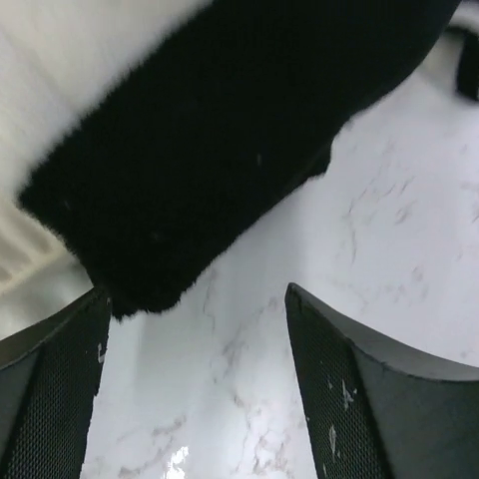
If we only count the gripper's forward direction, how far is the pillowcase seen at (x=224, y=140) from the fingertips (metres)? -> around 0.005m
